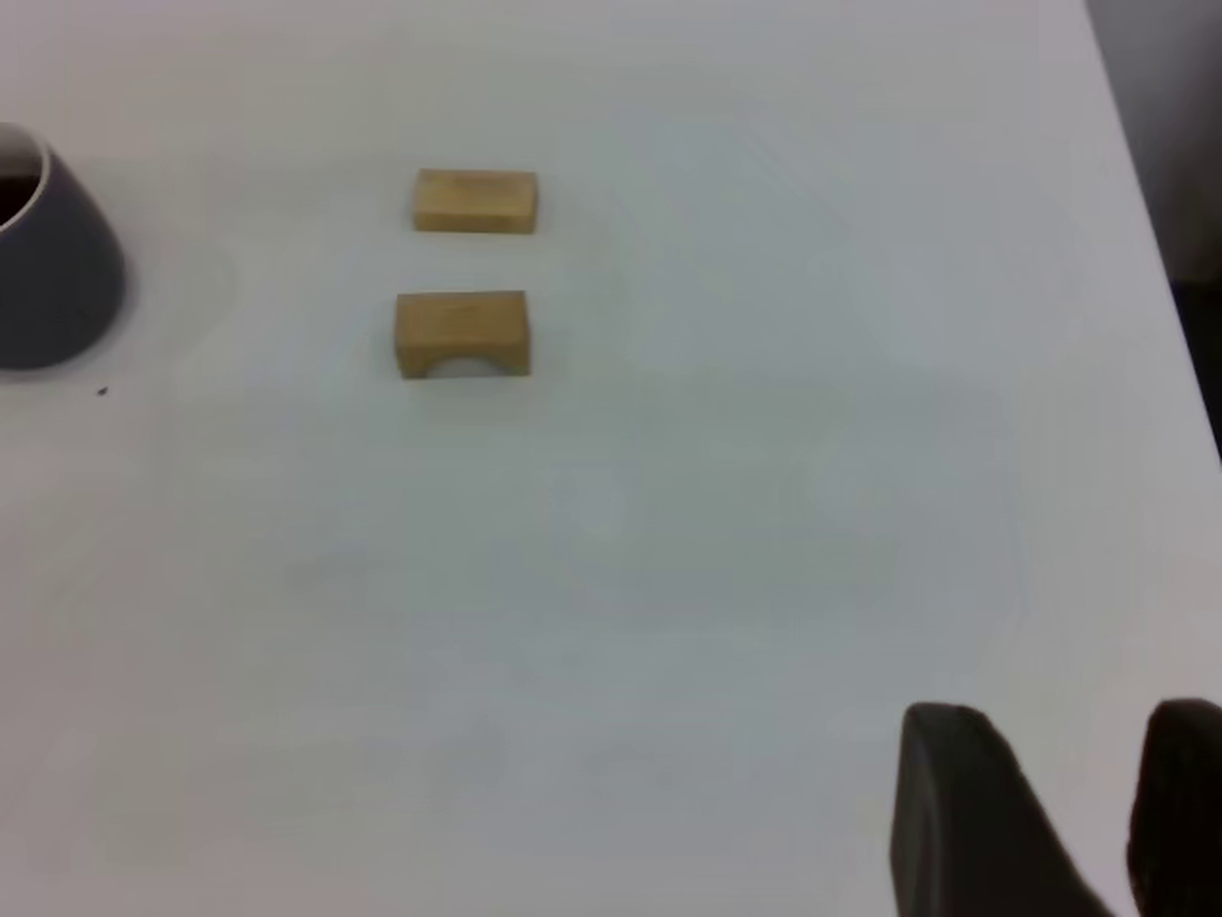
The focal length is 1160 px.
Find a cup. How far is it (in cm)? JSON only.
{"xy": [62, 256], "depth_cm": 51.0}
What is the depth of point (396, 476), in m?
0.517
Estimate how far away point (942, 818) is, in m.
0.098
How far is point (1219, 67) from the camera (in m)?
0.990
